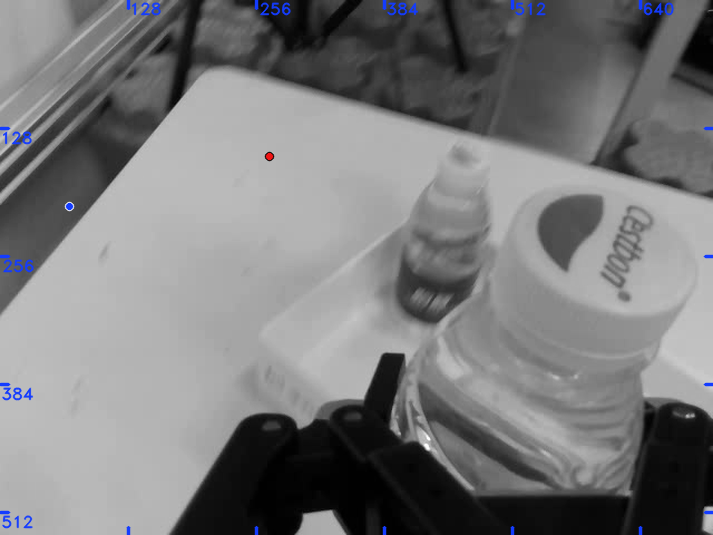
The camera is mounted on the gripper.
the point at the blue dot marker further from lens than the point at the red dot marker yes
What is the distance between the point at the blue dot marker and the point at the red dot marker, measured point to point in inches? 11.6 inches
